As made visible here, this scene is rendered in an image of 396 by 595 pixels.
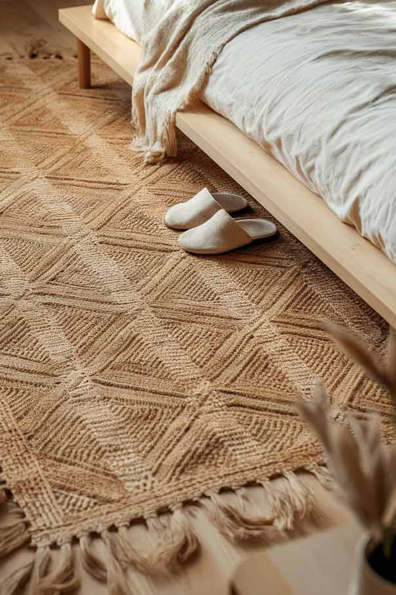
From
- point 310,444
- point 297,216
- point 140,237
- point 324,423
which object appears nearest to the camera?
point 324,423

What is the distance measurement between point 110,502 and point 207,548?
0.19 metres

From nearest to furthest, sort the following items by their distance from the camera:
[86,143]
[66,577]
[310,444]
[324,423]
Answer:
[324,423] → [66,577] → [310,444] → [86,143]

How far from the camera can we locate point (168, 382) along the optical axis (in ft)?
5.51

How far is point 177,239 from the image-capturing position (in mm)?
2163

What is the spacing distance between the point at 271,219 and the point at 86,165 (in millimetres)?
624

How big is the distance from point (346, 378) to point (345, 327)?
0.58 ft

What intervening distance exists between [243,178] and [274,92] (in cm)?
22

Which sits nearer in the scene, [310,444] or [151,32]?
[310,444]

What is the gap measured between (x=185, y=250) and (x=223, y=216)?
130 millimetres

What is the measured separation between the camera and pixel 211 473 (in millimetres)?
1473

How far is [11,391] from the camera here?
165 cm

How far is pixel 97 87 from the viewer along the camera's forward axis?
3.05 m

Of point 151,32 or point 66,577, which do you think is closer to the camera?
point 66,577

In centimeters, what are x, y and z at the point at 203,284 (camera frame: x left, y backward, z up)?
(-1, -198, 3)

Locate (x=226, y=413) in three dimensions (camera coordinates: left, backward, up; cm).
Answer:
(-5, -161, -22)

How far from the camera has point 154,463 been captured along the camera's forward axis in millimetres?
1487

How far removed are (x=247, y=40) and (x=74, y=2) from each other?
1.99 m

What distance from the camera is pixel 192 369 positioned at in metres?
1.72

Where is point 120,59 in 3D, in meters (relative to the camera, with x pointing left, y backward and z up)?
(0.24, -2.62, 0.75)

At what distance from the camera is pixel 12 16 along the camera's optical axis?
3706 mm

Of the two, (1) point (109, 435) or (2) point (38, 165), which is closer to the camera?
(1) point (109, 435)

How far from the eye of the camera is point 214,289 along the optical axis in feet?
6.45
